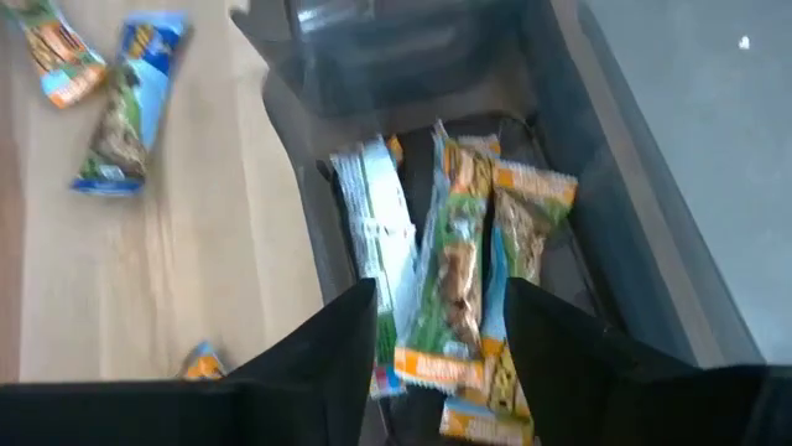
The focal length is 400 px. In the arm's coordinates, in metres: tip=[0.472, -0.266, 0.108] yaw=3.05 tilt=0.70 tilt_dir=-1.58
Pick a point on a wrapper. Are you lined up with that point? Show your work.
Wrapper: pixel (111, 175)
Where the gripper would land, going straight down: (436, 321)
Error right in the image ~ -0.181 m
Error up in the image ~ 0.082 m
Image right, in the arm's axes = (cos(yaw), sin(yaw)) = (cos(3.05), sin(3.05)) = (-0.996, 0.091)
Image up, in the arm's axes = (-sin(yaw), cos(yaw)) = (-0.091, -0.996)
Move = error right * image right + error up * image up = -0.181 * (-0.996, 0.091) + 0.082 * (-0.091, -0.996) = (0.173, -0.098) m
Target = tip + move = (0.472, -0.266) + (0.173, -0.098) = (0.645, -0.364) m
Length of the move = sqrt(0.173**2 + (-0.098)**2) = 0.199 m
Lined up (within 0.02 m)? 0.199 >= 0.02, so no
